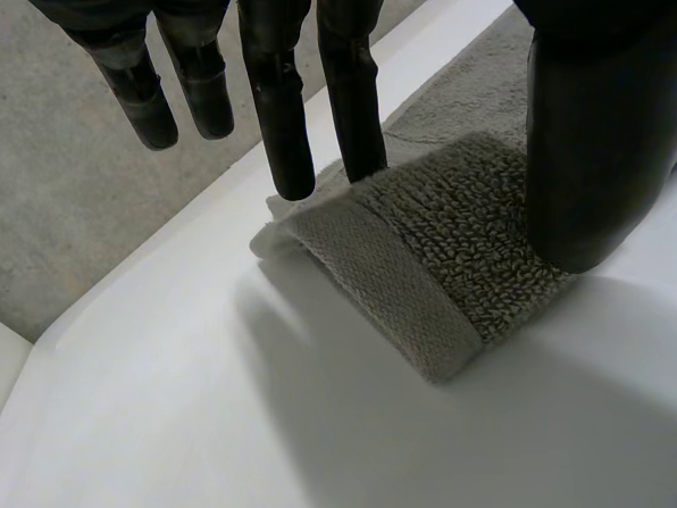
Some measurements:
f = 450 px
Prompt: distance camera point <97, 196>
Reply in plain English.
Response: The camera is 56.9 centimetres from point <97, 196>.

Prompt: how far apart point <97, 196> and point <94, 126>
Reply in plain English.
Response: They're about 8.5 centimetres apart.

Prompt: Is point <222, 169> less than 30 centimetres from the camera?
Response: No.

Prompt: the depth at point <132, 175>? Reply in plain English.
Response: Depth: 58.0 centimetres.

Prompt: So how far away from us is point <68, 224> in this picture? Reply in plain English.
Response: Around 56.3 centimetres.

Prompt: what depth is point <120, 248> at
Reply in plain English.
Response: Close to 59.3 centimetres.

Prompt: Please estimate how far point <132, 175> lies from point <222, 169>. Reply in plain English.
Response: It comes to 11.4 centimetres.

